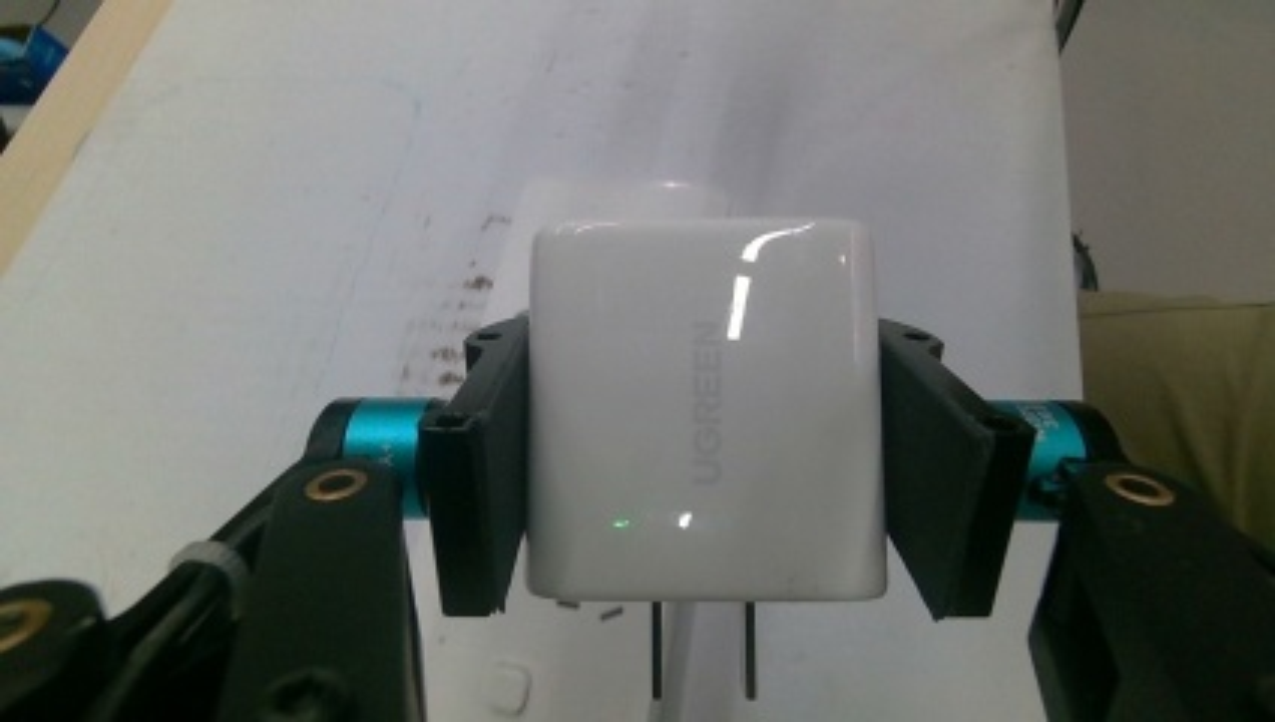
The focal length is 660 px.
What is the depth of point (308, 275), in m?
0.305
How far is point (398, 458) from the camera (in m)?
0.084
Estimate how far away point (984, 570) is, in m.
0.075
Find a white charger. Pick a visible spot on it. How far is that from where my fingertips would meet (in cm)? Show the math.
Where the fingertips would meet: pixel (693, 404), depth ≈ 11.4 cm
White charger: pixel (705, 500), depth ≈ 8.8 cm
Forward = object depth − fingertip depth = 8.8 − 11.4 = -2.6 cm
Right of the fingertips ≈ -0.1 cm
Down from the fingertips ≈ 1.1 cm
Straight-line distance = √(forward² + right² + down²) = √((-2.6)² + (-0.1)² + 1.1²) = 2.8 cm
